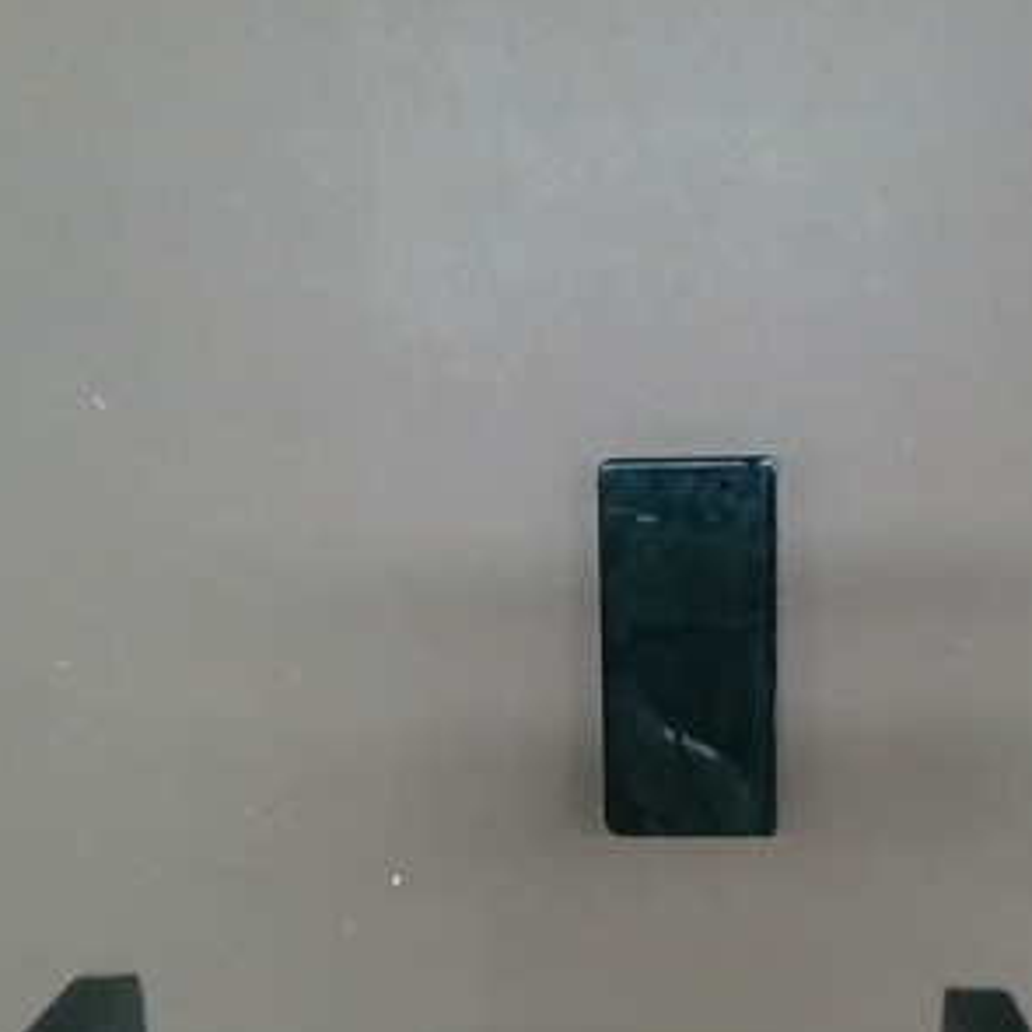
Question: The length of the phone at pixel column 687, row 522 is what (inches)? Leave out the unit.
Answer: 6

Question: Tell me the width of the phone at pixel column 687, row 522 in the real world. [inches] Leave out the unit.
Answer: 3

